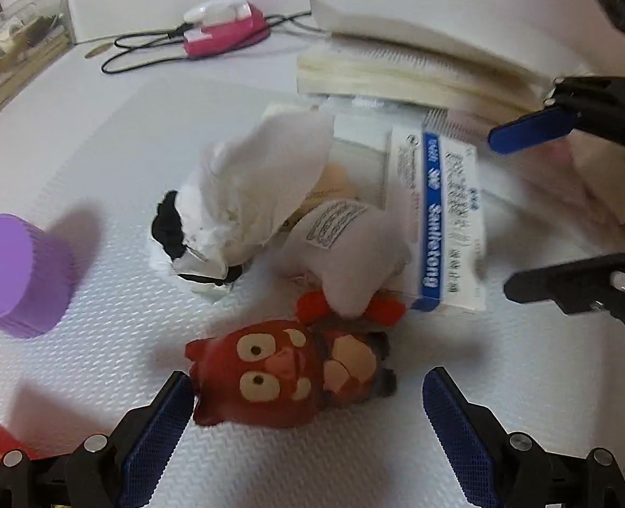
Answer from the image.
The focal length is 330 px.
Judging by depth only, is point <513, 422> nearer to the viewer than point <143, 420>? No.
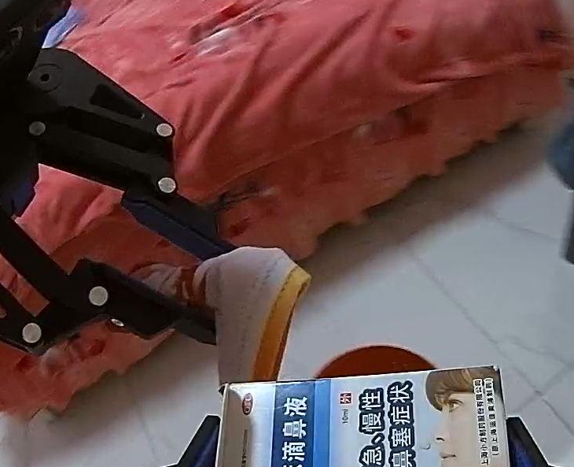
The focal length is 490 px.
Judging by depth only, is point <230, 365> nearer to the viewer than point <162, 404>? Yes.
